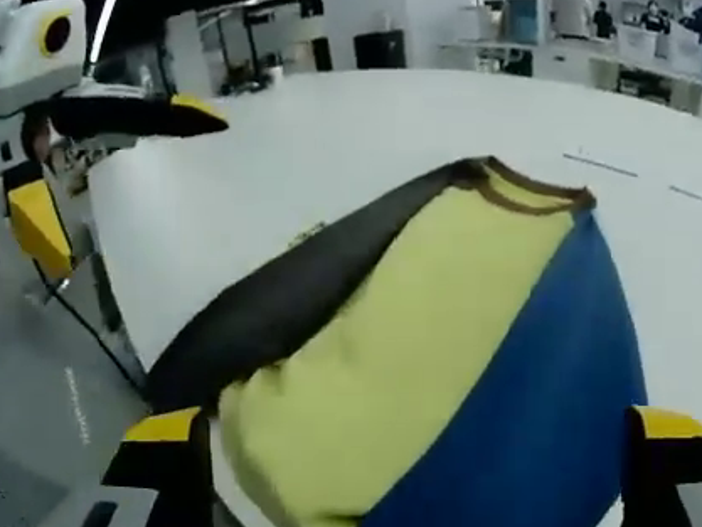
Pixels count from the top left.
Query: I want to know how far point column 492, row 132 is from the camera. Answer in mm. Number only.
Result: 554
Query: I want to know how far point column 428, row 409 is from the camera. Answer in mm. Number only.
Result: 192
Query: I want to know how far point column 485, row 14 is from the camera. Answer in mm. Number only.
Result: 1999
Query: I want to know how far point column 519, row 317 is from the camera. Answer in mm. Number only.
Result: 223
